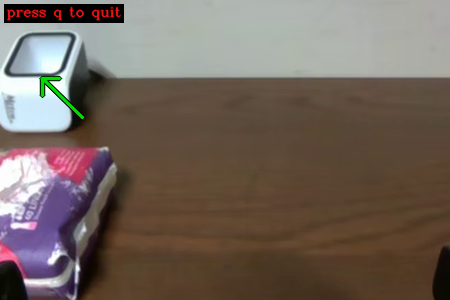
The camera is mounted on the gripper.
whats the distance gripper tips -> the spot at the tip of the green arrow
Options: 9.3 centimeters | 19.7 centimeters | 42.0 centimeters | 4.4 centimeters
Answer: 42.0 centimeters
